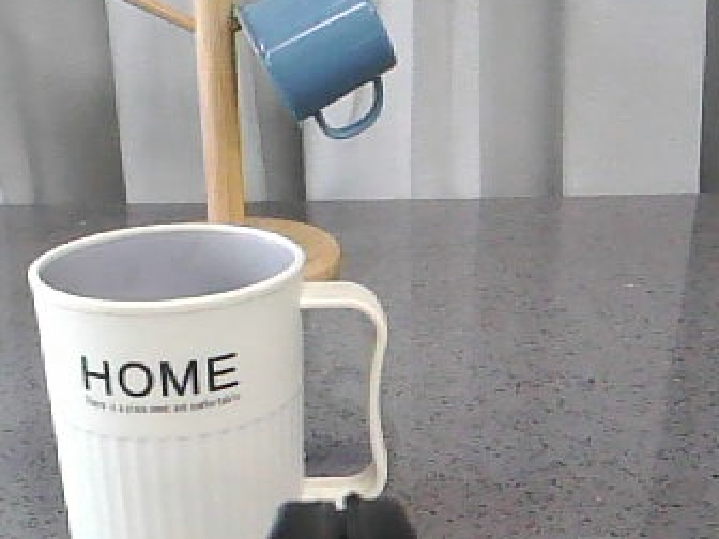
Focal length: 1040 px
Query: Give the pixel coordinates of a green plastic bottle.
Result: not in this picture
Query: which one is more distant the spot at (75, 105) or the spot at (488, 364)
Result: the spot at (75, 105)
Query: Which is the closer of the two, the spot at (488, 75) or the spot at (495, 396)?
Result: the spot at (495, 396)
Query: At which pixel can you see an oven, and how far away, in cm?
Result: oven not found
